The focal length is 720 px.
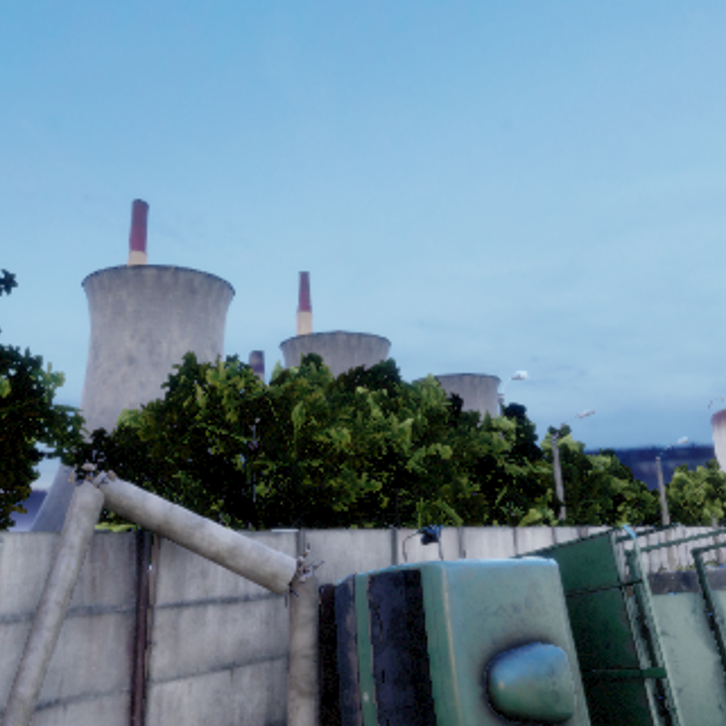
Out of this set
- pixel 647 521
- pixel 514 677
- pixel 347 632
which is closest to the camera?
pixel 514 677

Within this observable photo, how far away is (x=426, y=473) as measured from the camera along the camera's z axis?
18.7 meters

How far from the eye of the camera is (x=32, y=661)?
7769 millimetres

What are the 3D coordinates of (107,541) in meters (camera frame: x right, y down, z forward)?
(-3.26, 2.27, 9.13)

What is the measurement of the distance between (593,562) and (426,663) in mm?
2612

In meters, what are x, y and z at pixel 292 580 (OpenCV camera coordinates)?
(-0.98, 2.95, 9.91)

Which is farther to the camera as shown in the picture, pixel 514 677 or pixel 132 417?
pixel 132 417

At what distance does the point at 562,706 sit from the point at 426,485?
1038cm

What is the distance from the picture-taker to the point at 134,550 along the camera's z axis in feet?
31.0

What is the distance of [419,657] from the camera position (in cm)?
996

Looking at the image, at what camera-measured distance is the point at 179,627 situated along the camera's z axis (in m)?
9.66

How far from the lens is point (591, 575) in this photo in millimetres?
9651

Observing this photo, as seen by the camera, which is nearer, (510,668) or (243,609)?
(510,668)

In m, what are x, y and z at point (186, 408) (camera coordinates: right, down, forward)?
(-3.73, 0.97, 15.06)

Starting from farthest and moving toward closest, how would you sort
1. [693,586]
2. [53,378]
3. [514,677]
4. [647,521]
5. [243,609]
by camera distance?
[647,521]
[53,378]
[693,586]
[243,609]
[514,677]

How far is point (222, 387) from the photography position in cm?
1443

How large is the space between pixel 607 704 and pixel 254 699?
485 cm

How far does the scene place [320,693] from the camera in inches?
379

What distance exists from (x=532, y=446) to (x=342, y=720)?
1784 cm

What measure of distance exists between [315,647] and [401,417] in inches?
377

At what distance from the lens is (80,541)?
8.48 metres

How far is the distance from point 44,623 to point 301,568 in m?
3.32

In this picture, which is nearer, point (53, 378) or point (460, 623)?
point (460, 623)
